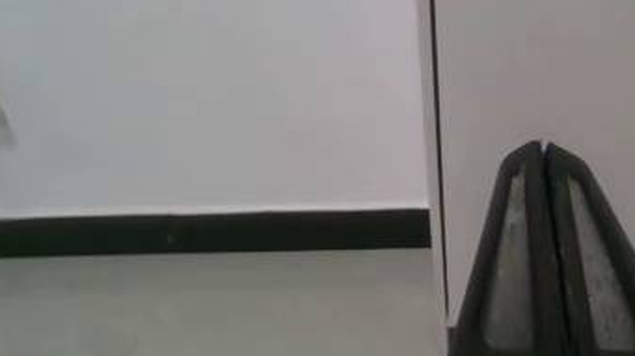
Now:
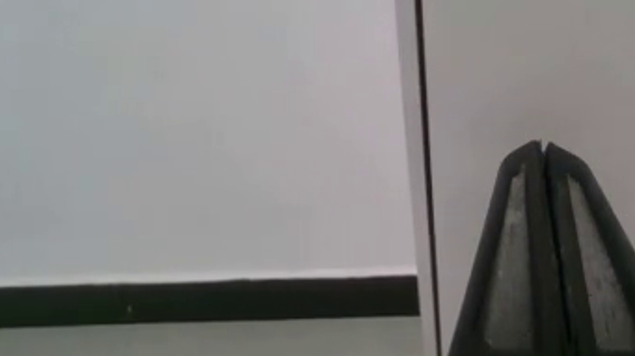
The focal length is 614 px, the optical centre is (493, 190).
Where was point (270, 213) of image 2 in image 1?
[298, 148]
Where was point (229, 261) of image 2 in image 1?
[261, 193]
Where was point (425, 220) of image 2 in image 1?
[438, 103]
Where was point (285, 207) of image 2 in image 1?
[311, 143]
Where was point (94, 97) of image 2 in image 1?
[151, 42]
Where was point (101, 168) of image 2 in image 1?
[154, 107]
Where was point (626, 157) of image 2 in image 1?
[589, 52]
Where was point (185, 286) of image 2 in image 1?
[222, 216]
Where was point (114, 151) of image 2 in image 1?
[166, 91]
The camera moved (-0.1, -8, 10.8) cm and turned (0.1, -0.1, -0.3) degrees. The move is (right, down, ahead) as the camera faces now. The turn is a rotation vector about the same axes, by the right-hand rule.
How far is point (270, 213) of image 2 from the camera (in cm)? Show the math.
Match in image 1: (298, 148)
Lens distortion: small
Corrected for the turn = (298, 148) rotated by (-0.1, 0.1, 0.3) degrees = (299, 148)
Parallax in y = 148 - 213 = -65 px
Pixels from centre = 148 - 190 = -42 px
Depth = (focal length * move down - pixels from centre * move ahead) / parallax = (614 * (-8) - (-42) * 10.8) / (-65) = (-4912 - (-453.6)) / (-65) = -4458.4 / (-65) = 68.6 cm
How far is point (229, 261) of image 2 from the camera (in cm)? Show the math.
Match in image 1: (261, 193)
Lens distortion: small
Corrected for the turn = (261, 193) rotated by (-0.1, 0.1, 0.3) degrees = (262, 193)
Parallax in y = 193 - 261 = -68 px
Pixels from centre = 193 - 190 = 3 px
Depth = (focal length * move down - pixels from centre * move ahead) / parallax = (614 * (-8) - 3 * 10.8) / (-68) = (-4912 - 32.4) / (-68) = -4944.4 / (-68) = 72.7 cm
